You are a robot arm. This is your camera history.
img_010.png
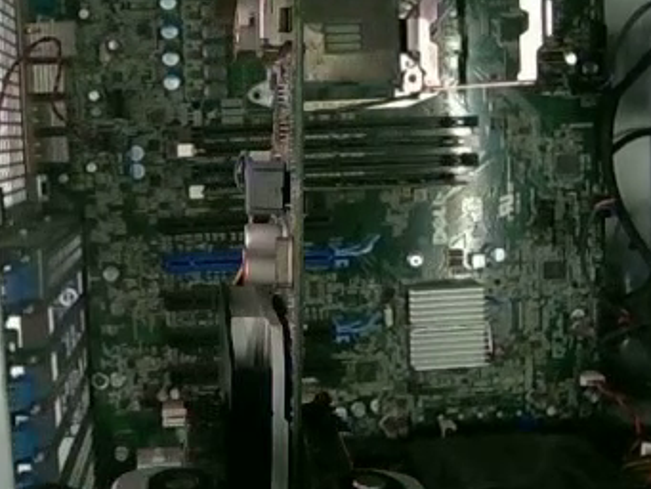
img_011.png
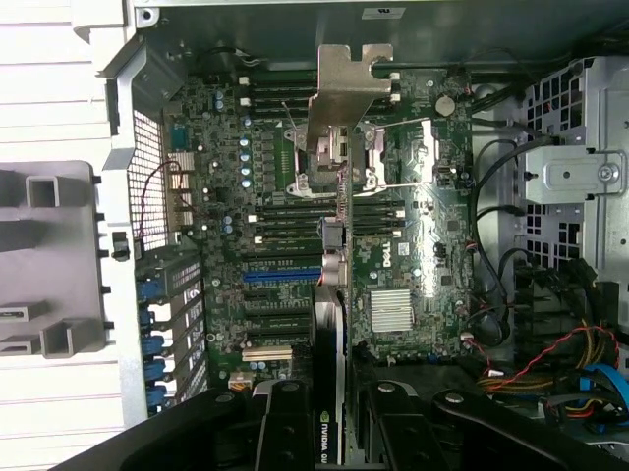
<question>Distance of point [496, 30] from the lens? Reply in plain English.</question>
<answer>I'd say 30.9 centimeters.</answer>
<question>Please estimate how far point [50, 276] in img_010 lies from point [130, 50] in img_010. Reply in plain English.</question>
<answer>Best guess: 13.8 centimeters.</answer>
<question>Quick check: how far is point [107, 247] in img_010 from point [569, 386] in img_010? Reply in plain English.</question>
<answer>Just about 26.8 centimeters.</answer>
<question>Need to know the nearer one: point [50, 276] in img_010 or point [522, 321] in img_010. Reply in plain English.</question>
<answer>Point [50, 276] in img_010 is the nearer one.</answer>
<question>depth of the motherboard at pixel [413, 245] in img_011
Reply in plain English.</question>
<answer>Around 40.5 centimeters.</answer>
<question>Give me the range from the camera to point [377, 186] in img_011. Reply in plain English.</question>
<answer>I'd estimate 39.6 centimeters.</answer>
